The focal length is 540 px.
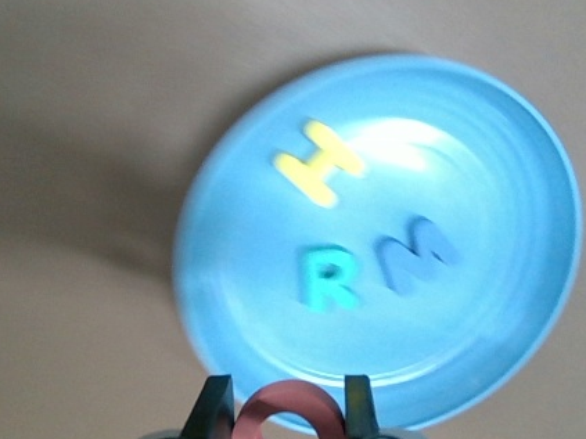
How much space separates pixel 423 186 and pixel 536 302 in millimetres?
91

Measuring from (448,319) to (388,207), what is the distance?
0.248 feet

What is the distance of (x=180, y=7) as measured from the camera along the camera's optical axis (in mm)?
223

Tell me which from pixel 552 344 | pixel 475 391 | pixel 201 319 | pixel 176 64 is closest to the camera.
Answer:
pixel 176 64

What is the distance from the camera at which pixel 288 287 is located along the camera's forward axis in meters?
0.268

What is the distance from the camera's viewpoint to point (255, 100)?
0.240 meters

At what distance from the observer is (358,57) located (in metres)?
0.239

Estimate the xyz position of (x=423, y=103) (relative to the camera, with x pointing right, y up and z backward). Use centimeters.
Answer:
(6.0, 5.3, -24.2)

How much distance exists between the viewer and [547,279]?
0.274 meters

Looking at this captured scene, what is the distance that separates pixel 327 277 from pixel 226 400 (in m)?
0.122

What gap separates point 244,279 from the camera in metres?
0.262

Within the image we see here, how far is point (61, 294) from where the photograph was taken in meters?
0.259

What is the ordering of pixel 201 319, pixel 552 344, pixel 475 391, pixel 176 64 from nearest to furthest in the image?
pixel 176 64 < pixel 201 319 < pixel 475 391 < pixel 552 344

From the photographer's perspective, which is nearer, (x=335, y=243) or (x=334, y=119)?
(x=334, y=119)

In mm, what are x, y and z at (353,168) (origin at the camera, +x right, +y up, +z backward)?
(29, 24, -248)

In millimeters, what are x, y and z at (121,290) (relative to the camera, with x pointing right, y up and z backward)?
(-82, -34, -262)

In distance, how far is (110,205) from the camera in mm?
247

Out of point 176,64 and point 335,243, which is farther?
point 335,243

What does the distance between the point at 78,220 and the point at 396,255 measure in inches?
5.92

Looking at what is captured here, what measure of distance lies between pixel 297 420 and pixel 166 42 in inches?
7.53

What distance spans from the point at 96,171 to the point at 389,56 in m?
0.141

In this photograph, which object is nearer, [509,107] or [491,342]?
[509,107]

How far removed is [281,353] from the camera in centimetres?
27.9
